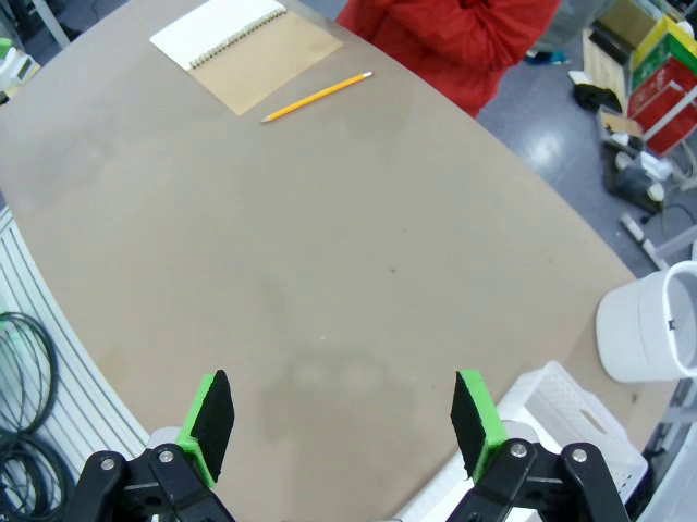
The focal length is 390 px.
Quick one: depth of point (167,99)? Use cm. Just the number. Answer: 51.0
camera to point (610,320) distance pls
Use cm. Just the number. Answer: 42.1
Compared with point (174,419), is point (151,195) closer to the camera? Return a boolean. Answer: false
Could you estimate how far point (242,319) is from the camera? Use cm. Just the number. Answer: 43.5
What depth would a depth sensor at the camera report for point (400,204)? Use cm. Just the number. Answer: 48.2
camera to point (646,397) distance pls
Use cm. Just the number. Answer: 43.1
